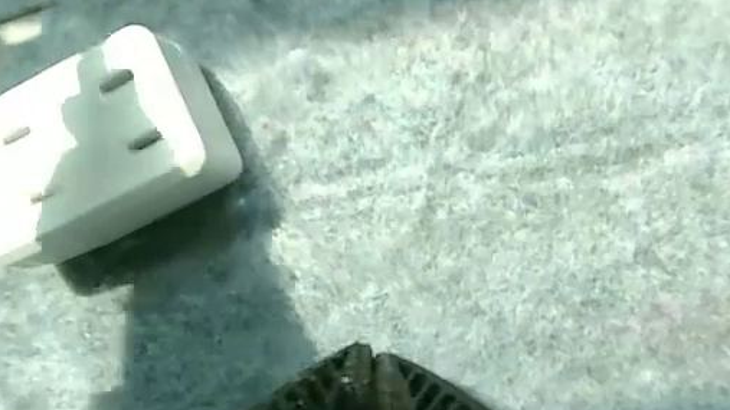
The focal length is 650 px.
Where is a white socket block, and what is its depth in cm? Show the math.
Location: (88, 156)
Edges: (37, 74), (119, 238)
Span in the image = sqrt((119 - 37)**2 + (238 - 74)**2) = 183 px
True span ~ 3.4 cm
Depth = focal length * true span / span in the image = 650 * 3.4 / 183 = 12.1 cm
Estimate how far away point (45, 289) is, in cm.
13.9
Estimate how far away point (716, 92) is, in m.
0.13
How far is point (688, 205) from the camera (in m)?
0.13
